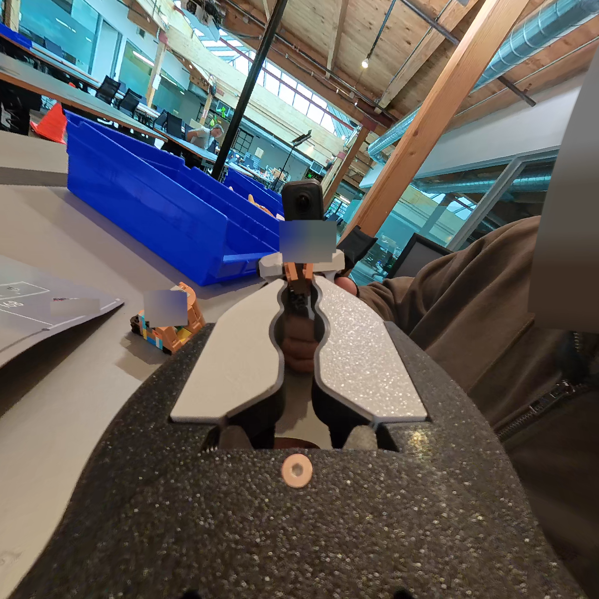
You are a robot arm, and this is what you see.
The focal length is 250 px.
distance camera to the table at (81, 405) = 0.153 metres
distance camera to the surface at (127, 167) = 0.324 metres
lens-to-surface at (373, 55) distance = 4.073 metres
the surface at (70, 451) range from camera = 0.133 metres
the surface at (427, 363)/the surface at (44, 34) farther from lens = The surface at (44, 34)
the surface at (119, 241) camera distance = 0.333 metres
